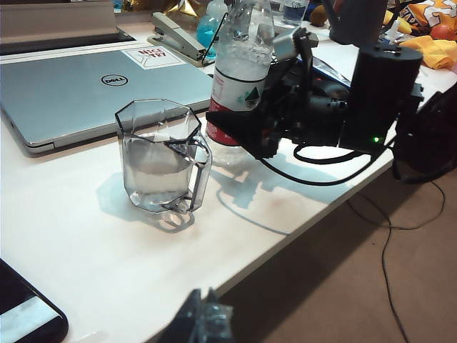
To point right at the bottle @ (245, 46), I need to shift two centimetres to the right and three centimetres up.
The side-to-side move that centers the gripper on the mug @ (166, 153) is six centimetres to the left.
Measured left/right from the fingertips, the silver laptop sits twenty-four centimetres to the left.
The forward offset of the silver laptop from the gripper's fingertips along the gripper's pointing direction is thirty-eight centimetres.
The remaining forward travel before the fingers are even with the mug @ (166, 153) is twenty centimetres.
